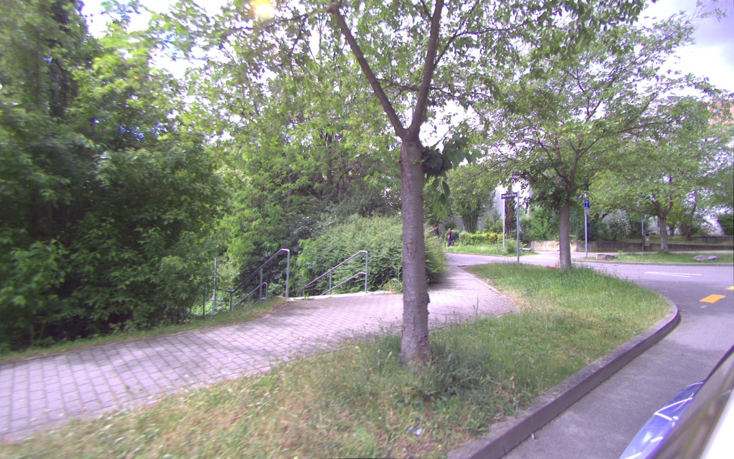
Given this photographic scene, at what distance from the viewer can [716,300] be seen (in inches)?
318

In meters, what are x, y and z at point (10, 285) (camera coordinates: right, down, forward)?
(-4.56, 0.75, 4.92)

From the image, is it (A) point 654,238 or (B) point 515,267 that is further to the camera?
(A) point 654,238

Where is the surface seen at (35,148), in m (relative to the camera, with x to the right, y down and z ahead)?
(-4.29, -0.96, 4.98)

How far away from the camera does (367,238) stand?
1038cm

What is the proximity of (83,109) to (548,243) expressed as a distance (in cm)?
2878

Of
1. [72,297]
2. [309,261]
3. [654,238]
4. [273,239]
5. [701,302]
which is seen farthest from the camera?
[654,238]

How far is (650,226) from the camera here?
2927cm

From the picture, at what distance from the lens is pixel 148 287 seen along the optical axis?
648cm

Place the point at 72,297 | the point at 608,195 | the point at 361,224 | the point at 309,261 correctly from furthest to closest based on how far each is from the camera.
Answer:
the point at 608,195 → the point at 309,261 → the point at 361,224 → the point at 72,297

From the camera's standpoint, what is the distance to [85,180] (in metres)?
5.76

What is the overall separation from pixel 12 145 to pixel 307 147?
1125 centimetres

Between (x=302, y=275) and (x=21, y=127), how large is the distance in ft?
31.2

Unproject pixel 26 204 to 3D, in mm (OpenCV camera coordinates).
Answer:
(-4939, -301, 5586)

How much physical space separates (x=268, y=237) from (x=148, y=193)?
8895 millimetres

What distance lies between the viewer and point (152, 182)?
6.24 metres

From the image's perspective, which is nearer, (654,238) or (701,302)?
(701,302)

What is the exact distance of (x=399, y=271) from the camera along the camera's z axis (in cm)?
919

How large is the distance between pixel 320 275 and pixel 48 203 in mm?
7068

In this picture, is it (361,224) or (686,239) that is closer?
(361,224)

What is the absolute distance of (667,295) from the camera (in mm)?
7705

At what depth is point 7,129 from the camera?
185 inches

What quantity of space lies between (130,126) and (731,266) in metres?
21.1
